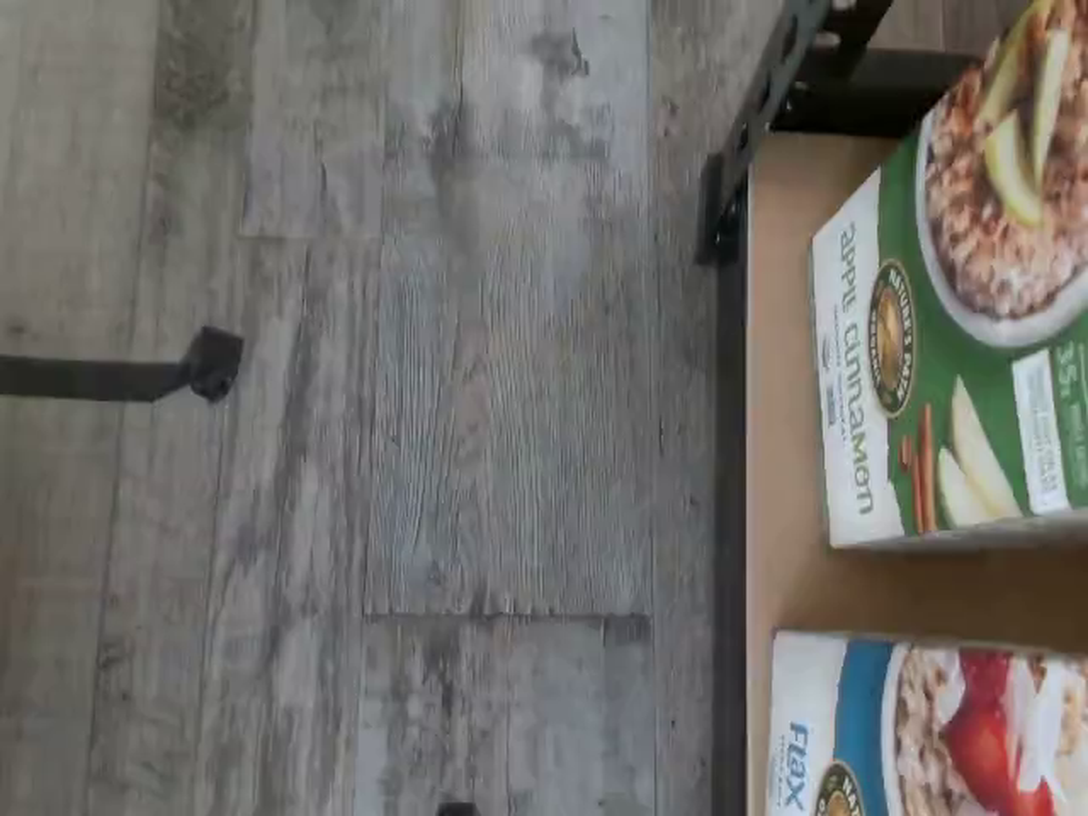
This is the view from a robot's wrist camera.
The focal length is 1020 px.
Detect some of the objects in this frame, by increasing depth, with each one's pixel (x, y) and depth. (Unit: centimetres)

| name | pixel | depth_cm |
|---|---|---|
| green oatmeal box | [951, 288] | 28.5 |
| black metal shelf | [818, 70] | 39.1 |

